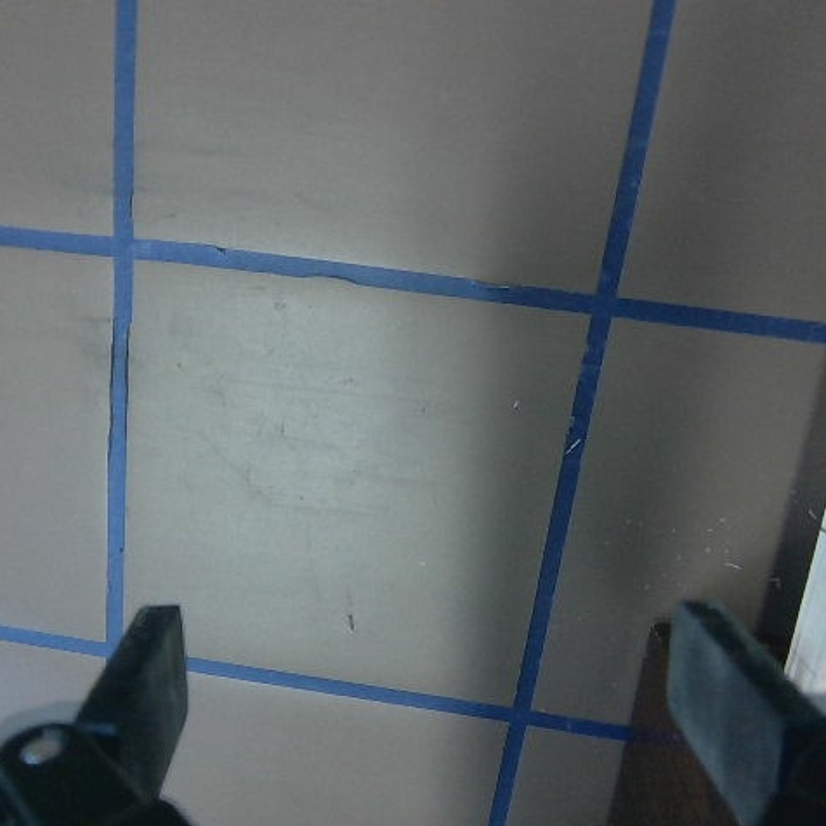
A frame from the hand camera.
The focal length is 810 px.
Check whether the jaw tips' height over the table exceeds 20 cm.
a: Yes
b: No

a

